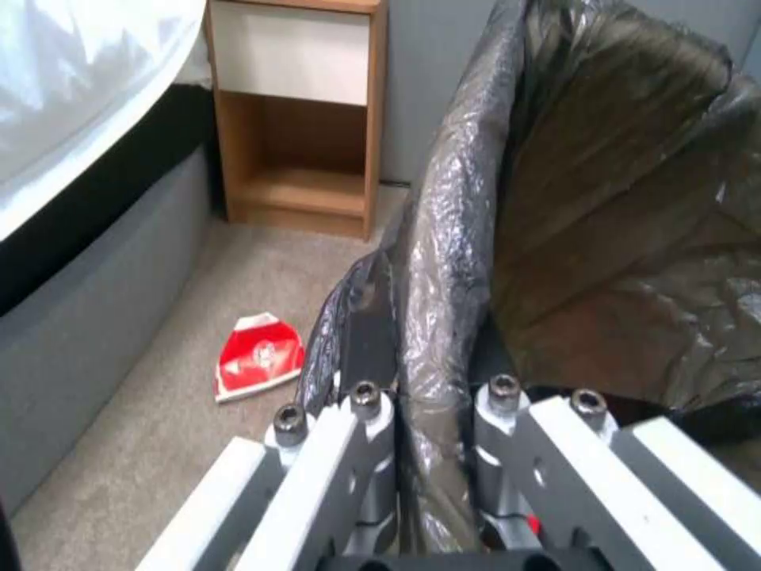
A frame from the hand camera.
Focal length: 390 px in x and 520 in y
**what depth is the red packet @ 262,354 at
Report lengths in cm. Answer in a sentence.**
The z-distance from the camera to the red packet @ 262,354 is 68.9cm.

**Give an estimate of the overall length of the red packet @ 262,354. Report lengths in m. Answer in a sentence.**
Taking its longest dimension, the red packet @ 262,354 measures about 0.146m.

